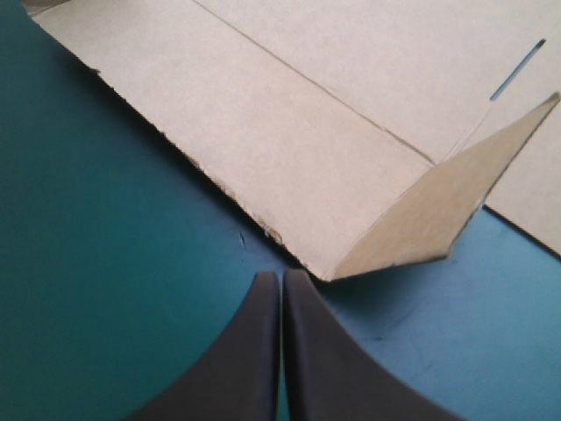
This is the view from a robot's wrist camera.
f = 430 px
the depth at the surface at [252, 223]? Its depth is about 251 mm.
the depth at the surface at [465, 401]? Its depth is about 202 mm.
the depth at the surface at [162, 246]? Its depth is about 251 mm.
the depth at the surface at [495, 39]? Its depth is about 285 mm.
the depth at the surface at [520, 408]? Its depth is about 199 mm.
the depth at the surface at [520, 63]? Its depth is about 275 mm.
